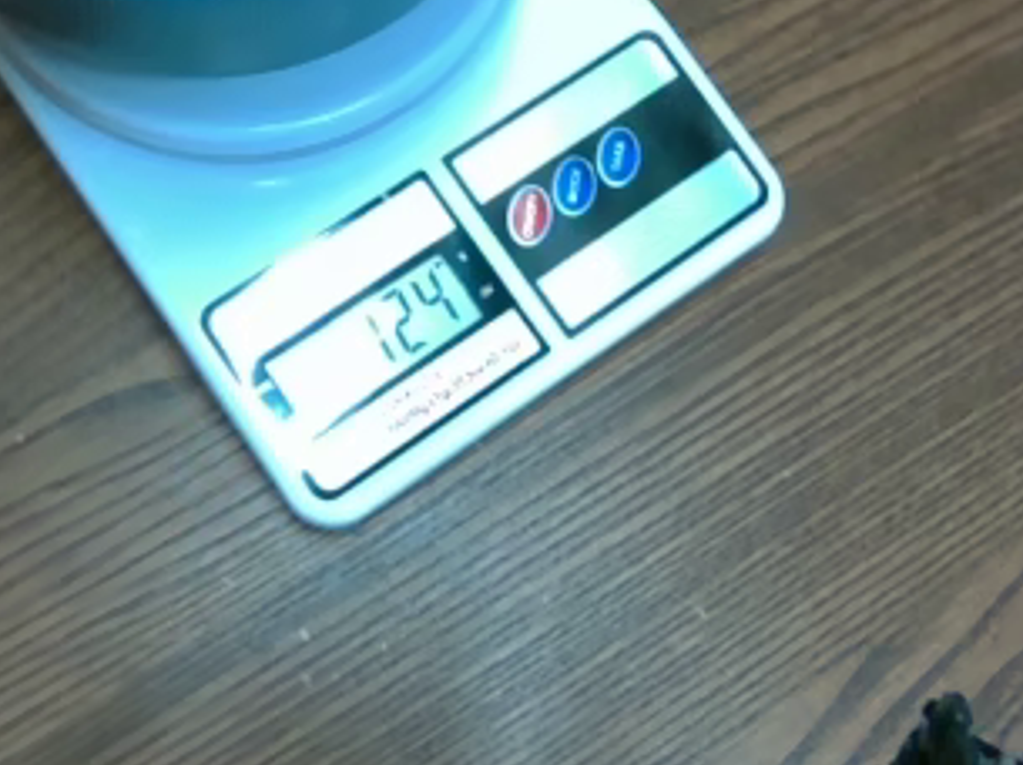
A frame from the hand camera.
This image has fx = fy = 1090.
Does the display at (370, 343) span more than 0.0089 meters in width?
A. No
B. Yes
B

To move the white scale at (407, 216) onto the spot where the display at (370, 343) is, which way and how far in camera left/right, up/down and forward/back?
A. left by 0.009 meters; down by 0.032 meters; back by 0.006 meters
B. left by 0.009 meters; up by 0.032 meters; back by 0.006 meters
A

